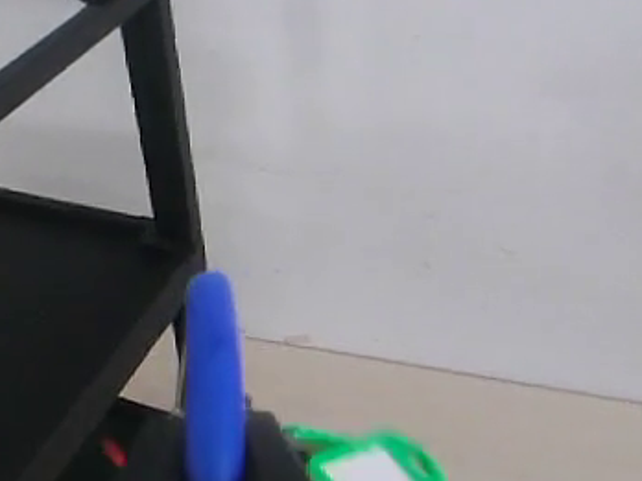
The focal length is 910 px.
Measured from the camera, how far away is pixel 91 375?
15.35 inches

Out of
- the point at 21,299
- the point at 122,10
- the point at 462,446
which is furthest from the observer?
the point at 462,446

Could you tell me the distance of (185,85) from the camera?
54.0cm

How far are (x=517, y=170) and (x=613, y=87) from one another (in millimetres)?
68

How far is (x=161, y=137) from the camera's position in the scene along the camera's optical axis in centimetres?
41.3

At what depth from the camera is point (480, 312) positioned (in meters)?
0.594

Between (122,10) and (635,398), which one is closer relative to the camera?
(122,10)

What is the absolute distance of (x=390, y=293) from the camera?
1.983 ft

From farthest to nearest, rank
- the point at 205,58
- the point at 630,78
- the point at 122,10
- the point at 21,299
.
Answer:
the point at 205,58 > the point at 630,78 > the point at 21,299 > the point at 122,10

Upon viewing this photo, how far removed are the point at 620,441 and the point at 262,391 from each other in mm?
226

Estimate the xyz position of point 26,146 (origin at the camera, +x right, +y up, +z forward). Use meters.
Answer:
(-0.199, 0.064, 0.599)

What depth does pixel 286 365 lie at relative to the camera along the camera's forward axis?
2.130 ft

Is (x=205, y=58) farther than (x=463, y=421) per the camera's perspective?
No

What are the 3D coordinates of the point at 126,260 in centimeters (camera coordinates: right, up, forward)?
(-9.9, -1.0, 45.6)

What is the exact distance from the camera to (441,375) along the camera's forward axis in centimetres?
63.8

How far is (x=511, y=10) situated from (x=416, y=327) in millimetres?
231

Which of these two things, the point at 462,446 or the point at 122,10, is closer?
the point at 122,10

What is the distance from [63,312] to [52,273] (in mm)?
34

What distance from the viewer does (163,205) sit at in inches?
17.30

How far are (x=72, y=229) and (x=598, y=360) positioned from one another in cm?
33.6

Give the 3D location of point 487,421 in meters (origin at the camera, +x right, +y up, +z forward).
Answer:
(0.106, -0.116, 0.605)

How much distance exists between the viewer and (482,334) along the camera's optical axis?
1.990 feet

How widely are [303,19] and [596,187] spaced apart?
0.183 meters
